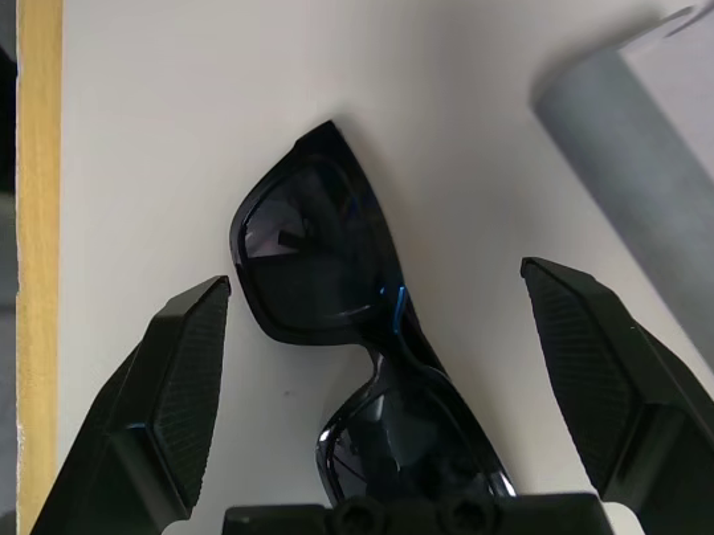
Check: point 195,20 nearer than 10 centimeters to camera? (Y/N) N
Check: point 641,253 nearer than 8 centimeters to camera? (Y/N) N
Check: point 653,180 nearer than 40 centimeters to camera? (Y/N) Y
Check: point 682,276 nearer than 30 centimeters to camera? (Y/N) Y
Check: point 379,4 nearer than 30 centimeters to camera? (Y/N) Y
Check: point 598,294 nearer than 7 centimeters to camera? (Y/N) N
